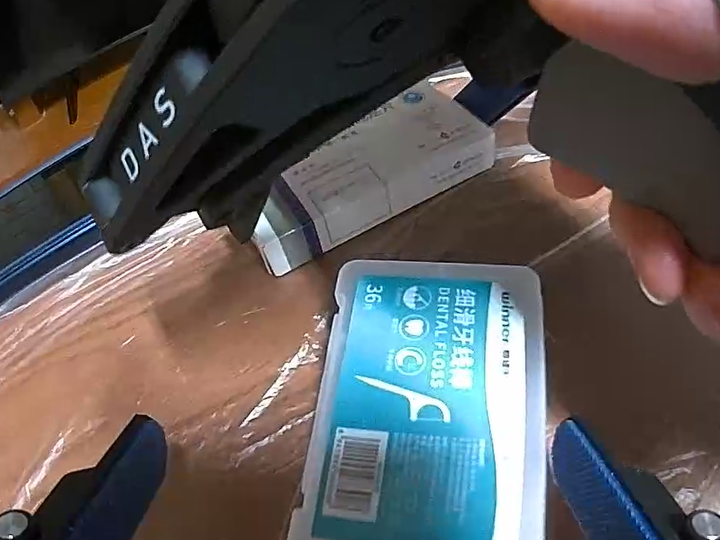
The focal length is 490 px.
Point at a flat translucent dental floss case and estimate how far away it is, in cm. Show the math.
Position in the image: (421, 423)
Endpoints: (315, 418), (544, 429)
Span in the image = √((544 - 315)² + (429 - 418)²) = 229 px
Actual span ≈ 5.2 cm
Distance = focal length · actual span / span in the image = 490 · 5.2 / 229 = 11.1 cm
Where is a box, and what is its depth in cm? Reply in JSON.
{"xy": [384, 169], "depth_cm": 16.6}
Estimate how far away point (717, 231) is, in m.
0.061
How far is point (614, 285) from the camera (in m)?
0.146
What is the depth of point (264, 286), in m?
0.164
